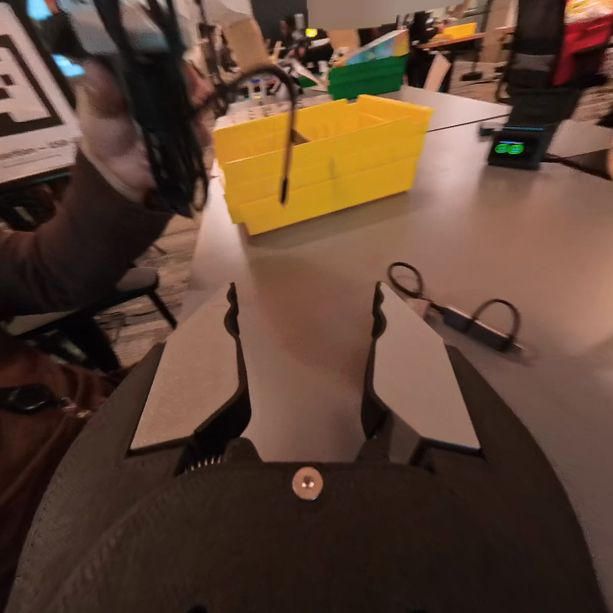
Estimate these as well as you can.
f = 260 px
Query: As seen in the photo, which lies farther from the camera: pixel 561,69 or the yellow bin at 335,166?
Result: pixel 561,69
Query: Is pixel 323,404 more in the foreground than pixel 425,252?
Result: yes
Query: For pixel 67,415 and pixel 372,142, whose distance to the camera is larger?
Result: pixel 372,142
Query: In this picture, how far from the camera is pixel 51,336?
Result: 0.586 meters
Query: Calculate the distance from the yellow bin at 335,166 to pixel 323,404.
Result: 0.299 meters
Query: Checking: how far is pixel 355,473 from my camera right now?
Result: 0.051 meters
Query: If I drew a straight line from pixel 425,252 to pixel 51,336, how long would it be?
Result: 0.784 meters
